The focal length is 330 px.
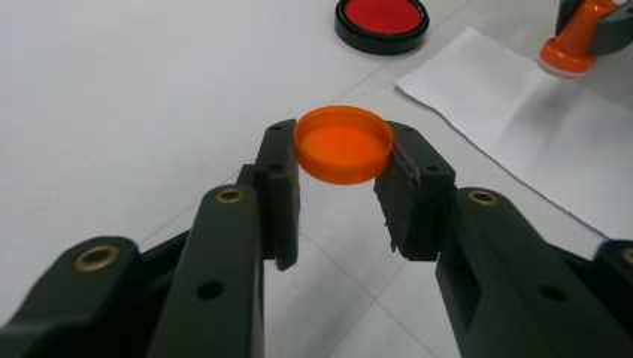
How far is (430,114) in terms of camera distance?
0.201m

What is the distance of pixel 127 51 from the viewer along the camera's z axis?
0.219 meters

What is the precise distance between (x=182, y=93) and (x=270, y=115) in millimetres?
58

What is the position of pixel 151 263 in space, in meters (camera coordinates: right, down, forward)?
(-0.036, 0.018, 0.070)

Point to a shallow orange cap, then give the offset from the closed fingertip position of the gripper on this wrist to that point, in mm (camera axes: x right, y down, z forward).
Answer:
(344, 145), offset (4, -6, -5)

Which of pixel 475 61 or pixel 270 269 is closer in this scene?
pixel 270 269

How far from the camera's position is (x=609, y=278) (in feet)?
0.202

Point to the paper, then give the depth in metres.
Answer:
[536,127], 0.197 metres

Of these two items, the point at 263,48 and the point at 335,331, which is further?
the point at 263,48

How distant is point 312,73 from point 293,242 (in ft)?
0.514

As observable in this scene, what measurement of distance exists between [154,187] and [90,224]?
0.032 meters

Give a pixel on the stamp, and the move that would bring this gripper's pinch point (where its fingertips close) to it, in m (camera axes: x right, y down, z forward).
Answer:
(575, 46), offset (0.126, -0.062, 0.055)

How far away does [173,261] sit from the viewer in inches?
2.93

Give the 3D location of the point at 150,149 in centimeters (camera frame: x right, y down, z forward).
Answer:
(-9.1, -1.6, 17.6)

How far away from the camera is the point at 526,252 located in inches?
2.41

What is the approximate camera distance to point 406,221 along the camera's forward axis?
8.8 centimetres

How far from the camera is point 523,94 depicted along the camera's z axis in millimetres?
213

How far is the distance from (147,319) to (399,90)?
0.630 ft

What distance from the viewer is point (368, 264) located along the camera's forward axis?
14.7 centimetres

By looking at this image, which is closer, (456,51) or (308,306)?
(308,306)
